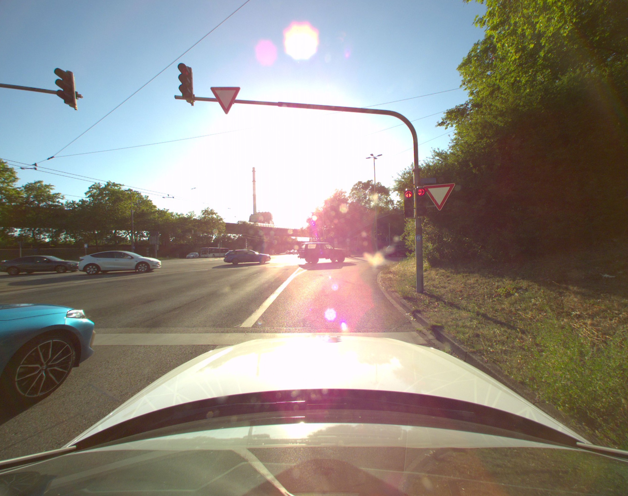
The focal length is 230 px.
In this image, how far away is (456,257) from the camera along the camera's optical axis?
10.1m

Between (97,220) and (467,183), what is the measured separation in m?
69.4

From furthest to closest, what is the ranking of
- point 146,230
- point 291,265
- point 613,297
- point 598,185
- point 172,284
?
point 146,230 → point 291,265 → point 172,284 → point 598,185 → point 613,297

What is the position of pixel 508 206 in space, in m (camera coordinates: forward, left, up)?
(7.32, -5.93, 1.22)

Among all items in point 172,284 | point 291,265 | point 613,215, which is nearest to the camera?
point 613,215

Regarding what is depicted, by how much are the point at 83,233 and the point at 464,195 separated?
74636mm

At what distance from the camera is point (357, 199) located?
73796 mm

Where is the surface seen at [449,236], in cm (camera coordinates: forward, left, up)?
(949, -530, 40)

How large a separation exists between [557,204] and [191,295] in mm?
11254

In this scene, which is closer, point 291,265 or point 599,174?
point 599,174

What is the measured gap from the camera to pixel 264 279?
11.6 metres

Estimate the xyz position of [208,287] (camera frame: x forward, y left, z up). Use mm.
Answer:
(9546, 4448, -1627)

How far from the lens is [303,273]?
13.6 meters

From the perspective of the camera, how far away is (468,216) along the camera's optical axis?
8.11 meters

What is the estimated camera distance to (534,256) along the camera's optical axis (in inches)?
256

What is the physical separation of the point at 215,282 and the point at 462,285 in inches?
382

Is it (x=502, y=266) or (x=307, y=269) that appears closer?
(x=502, y=266)

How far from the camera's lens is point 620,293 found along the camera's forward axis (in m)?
3.89

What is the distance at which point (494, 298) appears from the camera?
546 cm

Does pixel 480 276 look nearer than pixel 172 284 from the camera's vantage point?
Yes

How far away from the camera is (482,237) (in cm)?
795

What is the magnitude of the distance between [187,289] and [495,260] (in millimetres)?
11002

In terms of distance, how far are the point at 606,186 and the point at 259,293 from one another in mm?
10081
